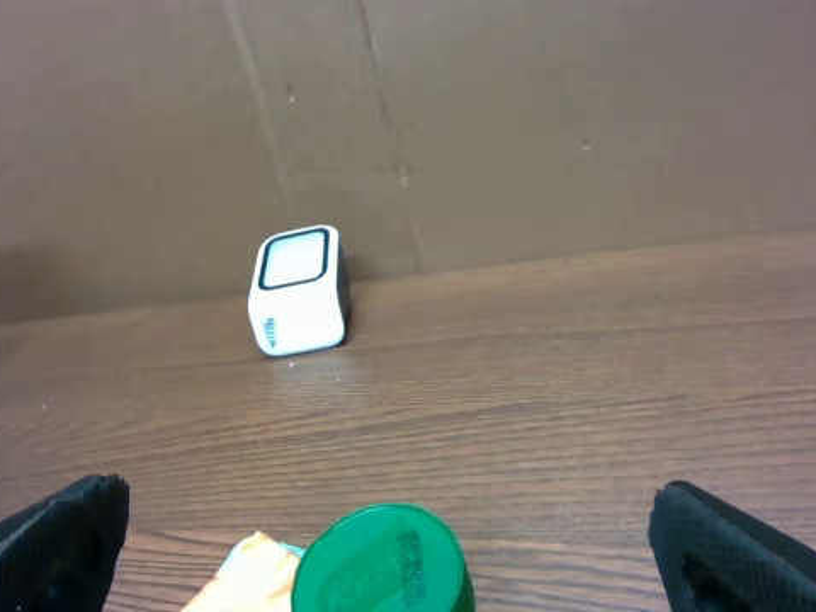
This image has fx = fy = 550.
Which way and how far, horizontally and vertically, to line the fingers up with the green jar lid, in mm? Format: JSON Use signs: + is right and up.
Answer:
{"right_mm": -3, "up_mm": -101}
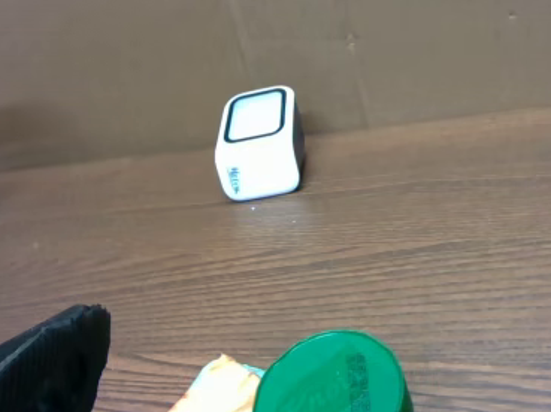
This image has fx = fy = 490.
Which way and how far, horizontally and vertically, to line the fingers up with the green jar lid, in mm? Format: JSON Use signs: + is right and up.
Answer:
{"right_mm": -3, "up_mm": -101}
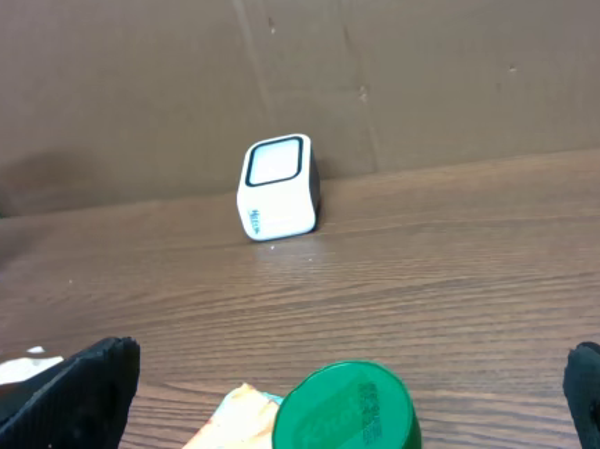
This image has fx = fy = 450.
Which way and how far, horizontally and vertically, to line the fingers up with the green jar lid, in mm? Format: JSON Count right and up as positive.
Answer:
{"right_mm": -3, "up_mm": -101}
